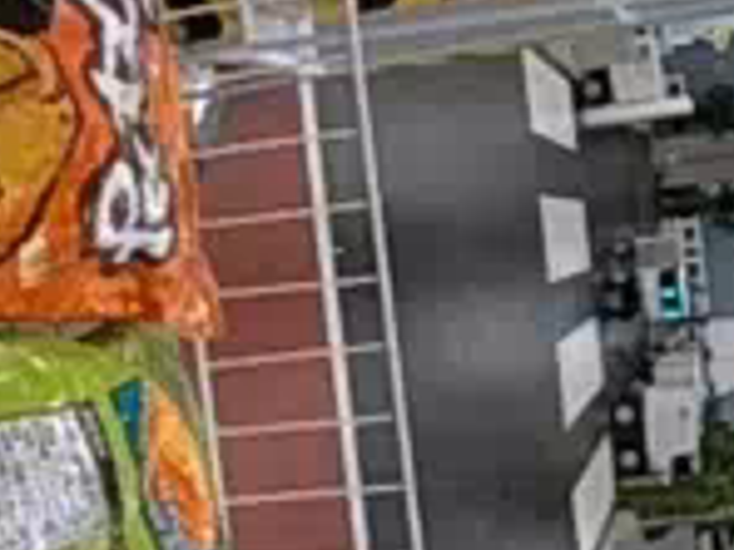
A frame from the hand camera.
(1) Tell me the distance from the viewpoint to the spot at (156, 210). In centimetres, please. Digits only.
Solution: 33
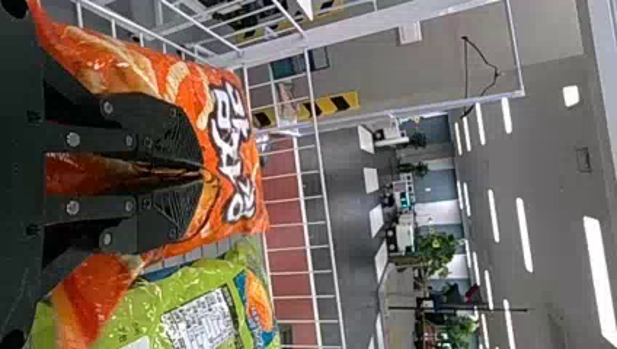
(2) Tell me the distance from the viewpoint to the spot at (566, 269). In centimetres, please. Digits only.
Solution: 389
